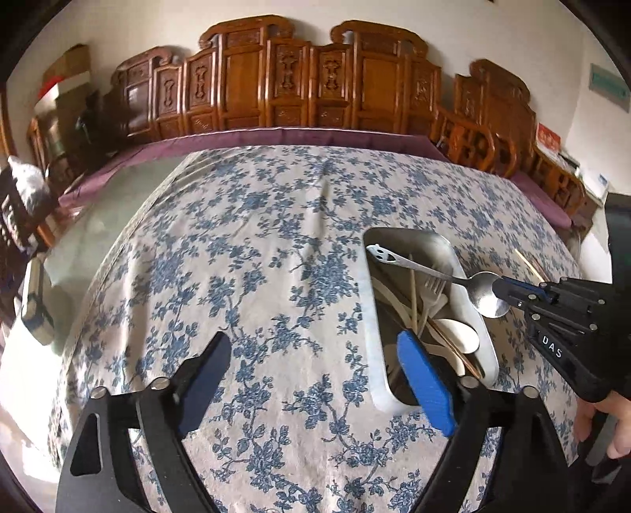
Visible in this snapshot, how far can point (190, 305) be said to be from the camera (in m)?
0.267

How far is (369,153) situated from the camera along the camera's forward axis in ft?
1.928

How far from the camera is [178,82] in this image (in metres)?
0.896

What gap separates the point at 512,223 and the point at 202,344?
2.140 feet

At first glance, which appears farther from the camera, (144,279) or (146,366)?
(144,279)

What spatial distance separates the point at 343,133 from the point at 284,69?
474mm

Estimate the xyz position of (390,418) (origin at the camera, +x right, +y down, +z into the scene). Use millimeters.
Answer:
(72, 143, 192)

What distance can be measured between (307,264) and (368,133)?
3.299 ft

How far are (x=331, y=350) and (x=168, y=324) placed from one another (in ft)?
0.633

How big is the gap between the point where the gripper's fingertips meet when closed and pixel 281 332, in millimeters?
131

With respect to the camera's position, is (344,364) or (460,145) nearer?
(344,364)

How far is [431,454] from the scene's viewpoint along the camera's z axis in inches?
6.39

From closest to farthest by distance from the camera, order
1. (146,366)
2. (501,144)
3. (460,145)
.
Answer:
(146,366)
(501,144)
(460,145)

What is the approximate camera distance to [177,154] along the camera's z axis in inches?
34.85

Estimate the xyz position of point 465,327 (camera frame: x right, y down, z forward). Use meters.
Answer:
(0.162, 0.063, 0.221)

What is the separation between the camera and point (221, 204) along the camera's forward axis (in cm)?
40.7

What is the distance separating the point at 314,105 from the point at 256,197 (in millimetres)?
936

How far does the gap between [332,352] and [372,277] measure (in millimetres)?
103

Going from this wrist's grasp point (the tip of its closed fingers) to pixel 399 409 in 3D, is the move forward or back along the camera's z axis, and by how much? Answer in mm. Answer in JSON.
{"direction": "forward", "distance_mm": 38}

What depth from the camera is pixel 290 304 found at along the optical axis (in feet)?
0.903

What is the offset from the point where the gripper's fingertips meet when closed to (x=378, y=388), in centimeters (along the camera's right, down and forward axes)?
(5.4, 6.6, 5.2)

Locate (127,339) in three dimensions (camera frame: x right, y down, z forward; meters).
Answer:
(-0.229, 0.087, 0.222)

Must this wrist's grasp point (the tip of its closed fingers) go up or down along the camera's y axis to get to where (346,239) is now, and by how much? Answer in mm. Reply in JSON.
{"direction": "up", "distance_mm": 78}

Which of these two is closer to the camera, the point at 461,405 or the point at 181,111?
the point at 461,405

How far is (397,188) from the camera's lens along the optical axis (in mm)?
468

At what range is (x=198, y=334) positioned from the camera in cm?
24.3

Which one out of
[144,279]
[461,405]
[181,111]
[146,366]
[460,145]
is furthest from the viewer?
[181,111]
